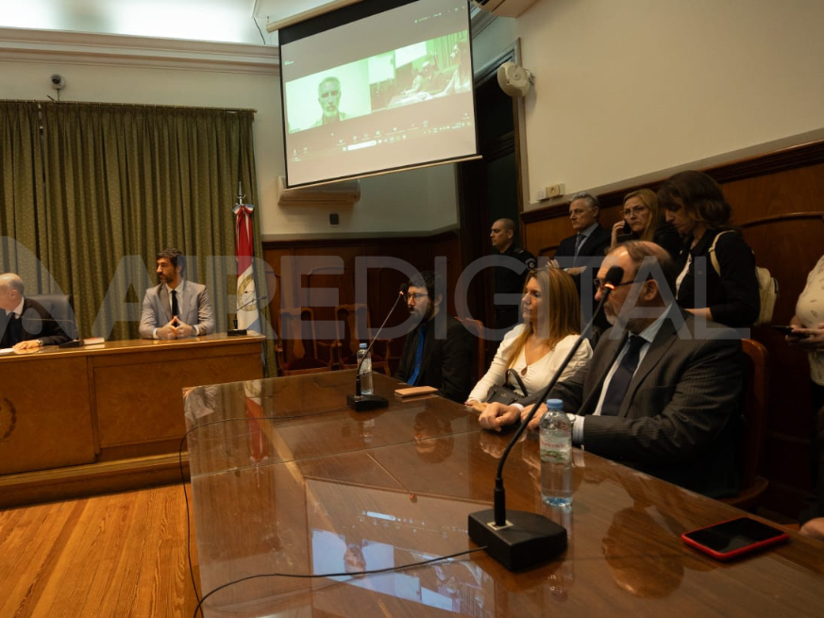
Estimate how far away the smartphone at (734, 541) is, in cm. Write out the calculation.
Edge pixels: (681, 538), (788, 535)
Physical size across the line of sight ≈ 16.2 cm
Size in the image = √((788 − 681)² + (538 − 535)²) = 107 px
Focal length ≈ 550 px
Depth = focal length × physical size ÷ size in the image = 550 × 16.2 ÷ 107 = 83.3 cm
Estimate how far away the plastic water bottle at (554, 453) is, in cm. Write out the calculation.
Edge pixels: (554, 398), (556, 506)
Physical size across the line of sight ≈ 21.5 cm
Size in the image = √((556 − 554)² + (506 − 398)²) = 108 px
Depth = focal length × physical size ÷ size in the image = 550 × 21.5 ÷ 108 = 109.5 cm
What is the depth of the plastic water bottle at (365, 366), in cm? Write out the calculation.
Edge pixels: (362, 342), (366, 395)
Physical size across the line of sight ≈ 20.7 cm
Size in the image = √((366 − 362)² + (395 − 342)²) = 53 px
Depth = focal length × physical size ÷ size in the image = 550 × 20.7 ÷ 53 = 214.8 cm
